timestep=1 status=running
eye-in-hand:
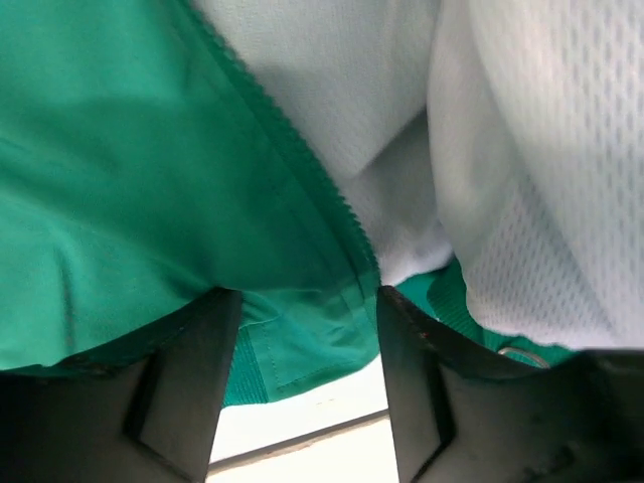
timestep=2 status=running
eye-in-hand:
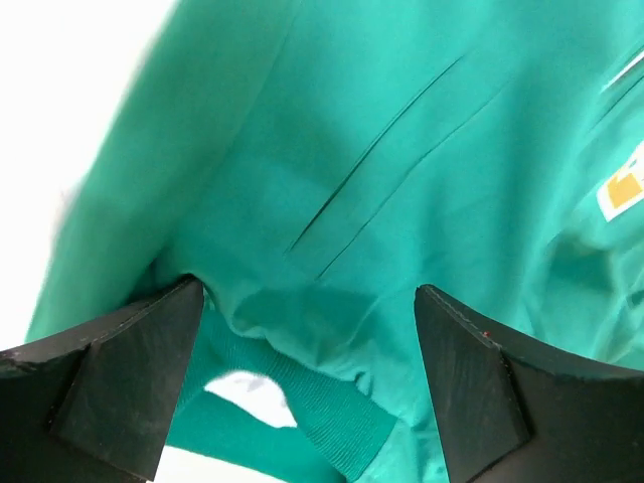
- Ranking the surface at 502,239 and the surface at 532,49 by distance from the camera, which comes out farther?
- the surface at 502,239
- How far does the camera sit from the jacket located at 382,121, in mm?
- 150 mm
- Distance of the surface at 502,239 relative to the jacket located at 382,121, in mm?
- 84 mm
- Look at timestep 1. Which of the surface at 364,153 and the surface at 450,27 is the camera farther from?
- the surface at 364,153
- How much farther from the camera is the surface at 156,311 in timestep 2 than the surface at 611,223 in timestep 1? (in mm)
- 29 mm
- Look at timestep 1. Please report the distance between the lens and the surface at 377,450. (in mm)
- 282 mm
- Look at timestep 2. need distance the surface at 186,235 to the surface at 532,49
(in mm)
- 156 mm
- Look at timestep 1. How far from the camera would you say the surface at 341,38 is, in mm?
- 98 mm
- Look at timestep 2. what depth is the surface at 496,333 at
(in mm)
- 93 mm
